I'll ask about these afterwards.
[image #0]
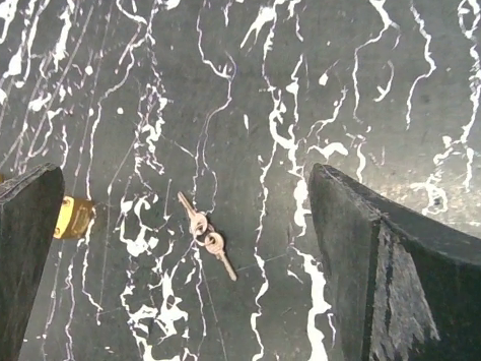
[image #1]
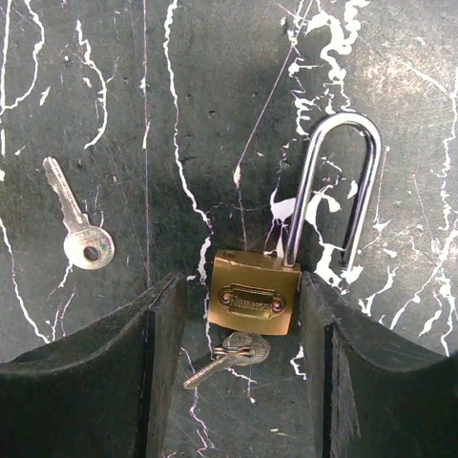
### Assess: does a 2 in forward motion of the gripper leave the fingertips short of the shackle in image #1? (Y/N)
N

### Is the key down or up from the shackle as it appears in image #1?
down

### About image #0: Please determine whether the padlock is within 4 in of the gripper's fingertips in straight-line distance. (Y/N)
N

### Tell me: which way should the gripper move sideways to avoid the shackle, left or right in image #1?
left

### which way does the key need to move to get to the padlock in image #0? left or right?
left

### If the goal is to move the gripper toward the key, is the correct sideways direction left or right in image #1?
left

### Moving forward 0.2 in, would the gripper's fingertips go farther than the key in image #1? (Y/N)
N

